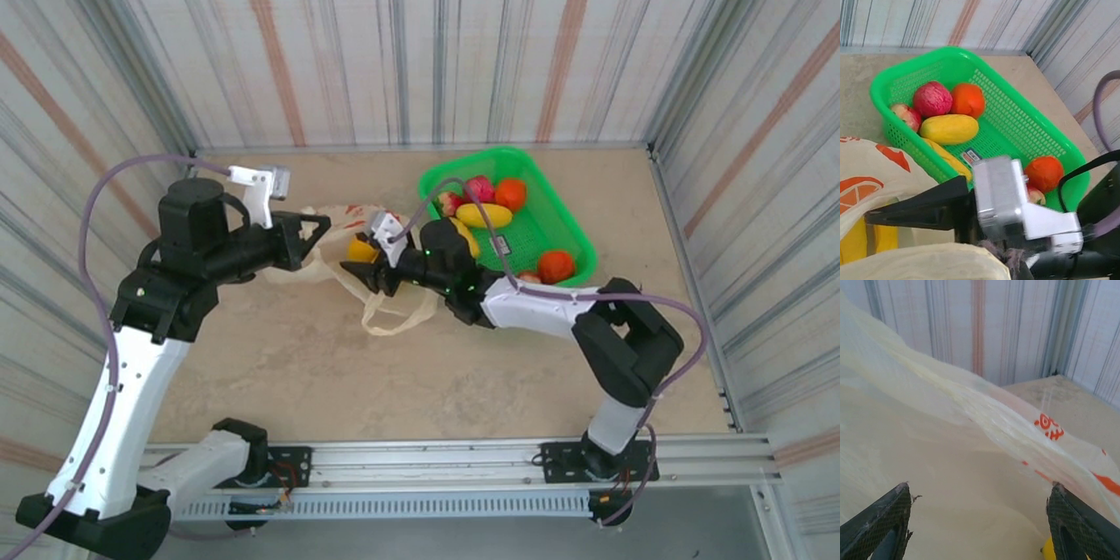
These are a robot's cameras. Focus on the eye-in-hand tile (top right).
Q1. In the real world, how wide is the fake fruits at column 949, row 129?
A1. approx. 5.3 cm

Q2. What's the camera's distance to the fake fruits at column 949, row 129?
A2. approx. 54.7 cm

